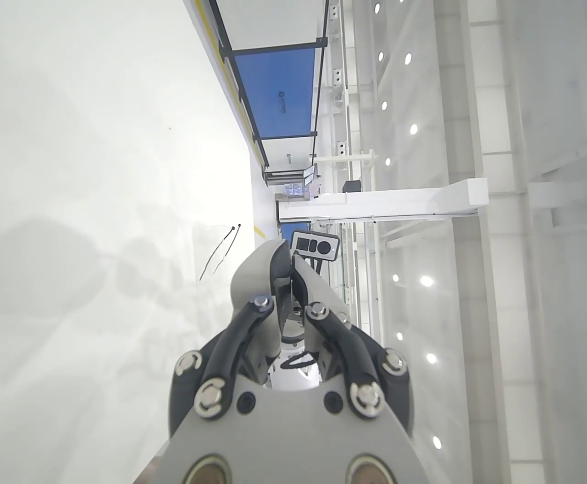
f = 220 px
- If I drew a straight line from the spot at pixel (315, 89) to the spot at pixel (305, 20), how long would it be? Measure in mm.
- 702 millimeters.
- Now find how far the spot at pixel (178, 255) is from the spot at pixel (299, 88). Measure in mm.
- 2633 millimeters.
- Which one is more distant from the lens: the spot at pixel (219, 319) or the spot at pixel (355, 376)?
- The spot at pixel (219, 319).
- what's the gap in depth from the spot at pixel (178, 255) to the spot at pixel (305, 20)
Measure in mm.
- 1330 millimeters.
- How much farther from the viewer is the spot at pixel (299, 88) than the spot at pixel (164, 31)? Measure in mm.
- 1948 millimeters.
- How far into the scene is the spot at pixel (315, 89), counting from the camera? Measure in mm.
- 2284 millimeters.
